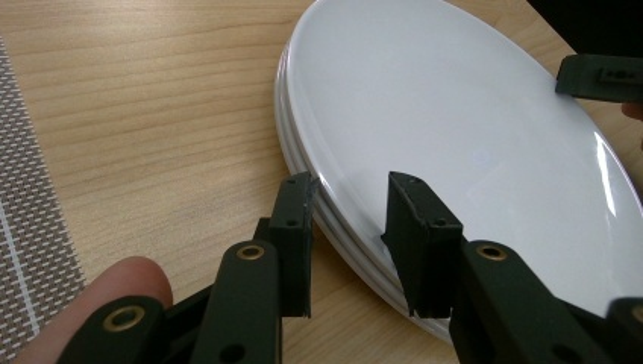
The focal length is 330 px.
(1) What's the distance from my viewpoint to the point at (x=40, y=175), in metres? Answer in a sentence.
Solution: From the viewpoint of this photo, the point at (x=40, y=175) is 0.103 m away.
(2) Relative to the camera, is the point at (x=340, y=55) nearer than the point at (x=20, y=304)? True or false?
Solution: False
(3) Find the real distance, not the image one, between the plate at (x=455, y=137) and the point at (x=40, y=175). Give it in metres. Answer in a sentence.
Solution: The distance separating the plate at (x=455, y=137) and the point at (x=40, y=175) is roughly 0.177 m.
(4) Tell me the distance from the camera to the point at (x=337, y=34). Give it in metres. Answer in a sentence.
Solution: The camera's distance to the point at (x=337, y=34) comes out to 0.159 m.
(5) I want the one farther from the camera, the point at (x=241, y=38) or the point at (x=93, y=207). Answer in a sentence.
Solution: Comparing the point at (x=241, y=38) with the point at (x=93, y=207), the object at greater depth is the point at (x=241, y=38).
